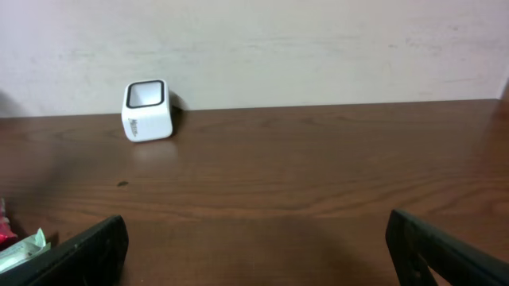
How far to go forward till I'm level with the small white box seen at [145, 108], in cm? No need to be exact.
~38 cm

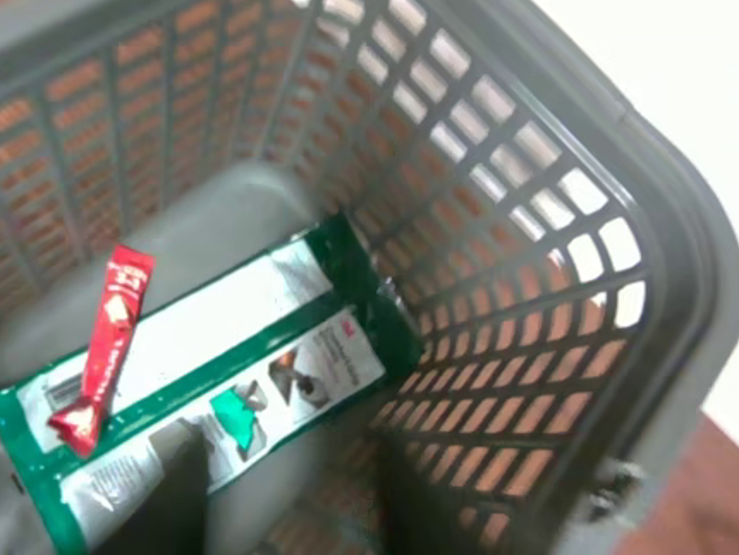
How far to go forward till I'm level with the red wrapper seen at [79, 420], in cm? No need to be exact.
~21 cm

